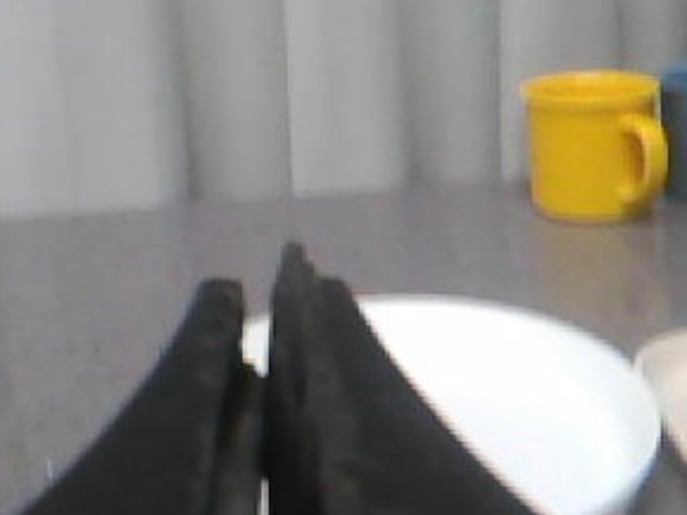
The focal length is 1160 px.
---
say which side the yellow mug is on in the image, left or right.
right
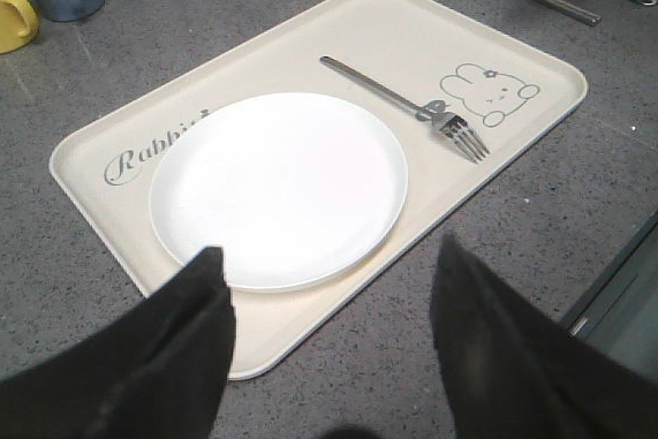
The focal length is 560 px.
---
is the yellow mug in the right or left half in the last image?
left
